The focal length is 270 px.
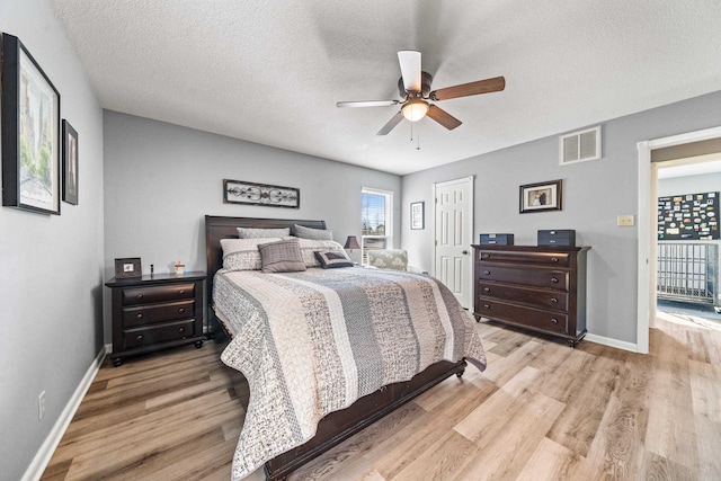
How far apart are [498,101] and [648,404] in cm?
263

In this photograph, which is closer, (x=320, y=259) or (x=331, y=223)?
(x=320, y=259)

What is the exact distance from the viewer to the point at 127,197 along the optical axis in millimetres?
2836

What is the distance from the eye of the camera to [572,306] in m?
2.88

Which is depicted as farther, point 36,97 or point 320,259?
point 320,259

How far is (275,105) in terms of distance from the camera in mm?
2617

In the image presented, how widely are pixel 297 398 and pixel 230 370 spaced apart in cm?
144

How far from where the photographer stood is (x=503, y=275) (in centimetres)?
343

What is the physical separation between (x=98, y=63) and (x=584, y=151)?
4.71m

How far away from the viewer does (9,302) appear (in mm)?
1113

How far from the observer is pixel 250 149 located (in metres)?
3.60

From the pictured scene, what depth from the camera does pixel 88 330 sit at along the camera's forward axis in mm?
2193

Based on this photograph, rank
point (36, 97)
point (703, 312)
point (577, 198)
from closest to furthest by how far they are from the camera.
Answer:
point (36, 97), point (577, 198), point (703, 312)

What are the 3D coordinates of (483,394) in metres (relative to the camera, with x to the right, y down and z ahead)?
(0.92, 1.15, 2.02)

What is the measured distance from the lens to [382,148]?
3.81 metres

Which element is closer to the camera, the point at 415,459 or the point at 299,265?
the point at 415,459

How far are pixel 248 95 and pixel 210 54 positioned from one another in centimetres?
53

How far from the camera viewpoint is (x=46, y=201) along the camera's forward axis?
4.65 feet

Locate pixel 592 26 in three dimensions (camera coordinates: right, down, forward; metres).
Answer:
(1.42, -1.31, 1.66)

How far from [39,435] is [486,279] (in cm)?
401

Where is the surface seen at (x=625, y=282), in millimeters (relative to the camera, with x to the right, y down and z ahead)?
(2827, 444, 2885)

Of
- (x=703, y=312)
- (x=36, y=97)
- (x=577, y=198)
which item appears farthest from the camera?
(x=703, y=312)

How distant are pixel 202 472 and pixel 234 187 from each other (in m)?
2.93
